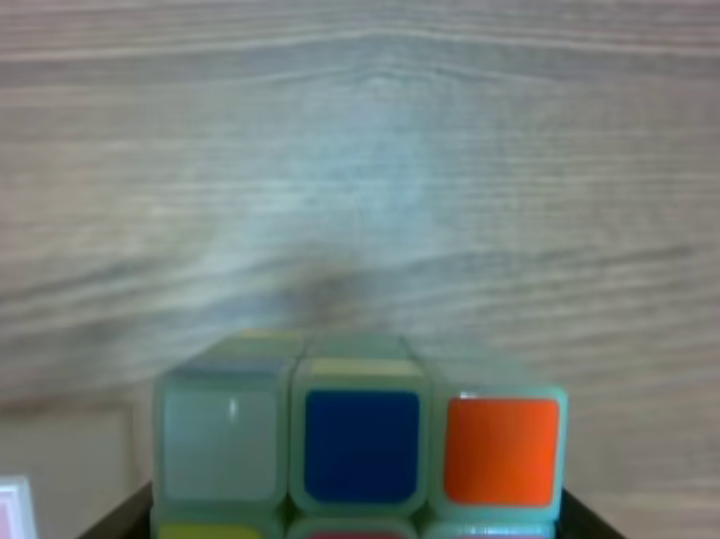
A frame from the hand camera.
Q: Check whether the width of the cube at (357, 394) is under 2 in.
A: yes
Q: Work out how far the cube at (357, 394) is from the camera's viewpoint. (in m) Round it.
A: 0.07 m
